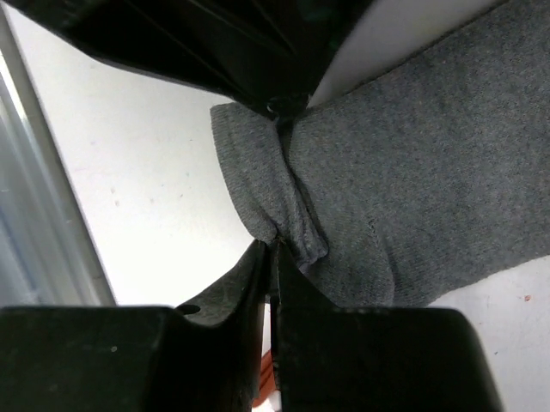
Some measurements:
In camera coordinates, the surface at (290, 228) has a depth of 13.8 centimeters.
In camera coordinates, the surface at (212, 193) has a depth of 17.3 centimeters.
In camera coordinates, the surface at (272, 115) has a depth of 11.5 centimeters.
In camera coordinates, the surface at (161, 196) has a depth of 18.7 centimeters.
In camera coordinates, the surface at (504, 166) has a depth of 11.7 centimeters.
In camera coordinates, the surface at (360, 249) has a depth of 13.7 centimeters.
